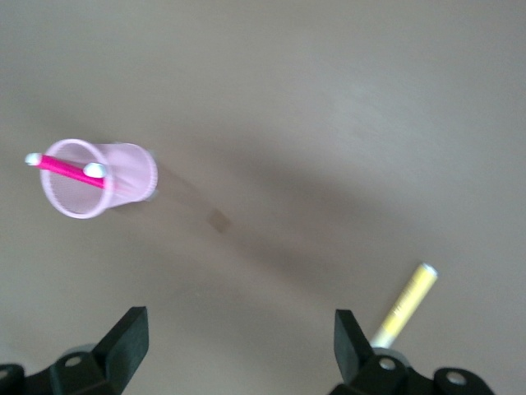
The yellow pen at x=403, y=304, left or right of the fingertips, and how much? Report lengths in mm. Tell me briefly.
About 184 mm right.
how far is the magenta pen at x=70, y=170 away from the gripper tips
Report lengths in mm. Answer in a sentence.
It's 290 mm.
Going 500 mm along the direction the fingers point: short of the yellow pen at x=403, y=304 still? (yes/no)
No.
